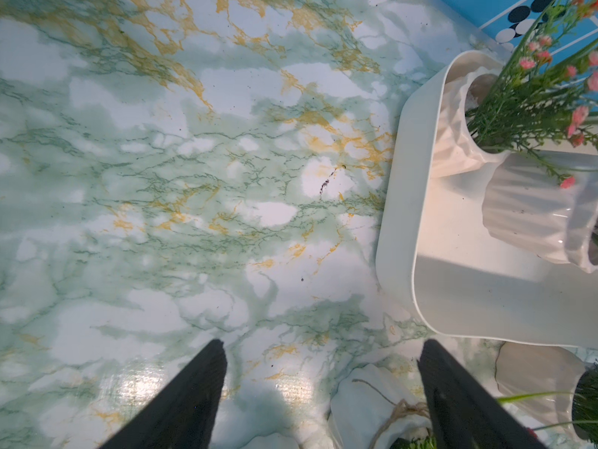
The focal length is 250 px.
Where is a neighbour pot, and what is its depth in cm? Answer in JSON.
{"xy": [367, 398], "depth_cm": 23.0}
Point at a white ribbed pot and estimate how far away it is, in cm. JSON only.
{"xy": [532, 368], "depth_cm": 31.9}
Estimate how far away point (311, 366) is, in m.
0.259
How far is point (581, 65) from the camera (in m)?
0.178
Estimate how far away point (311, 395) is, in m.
0.259
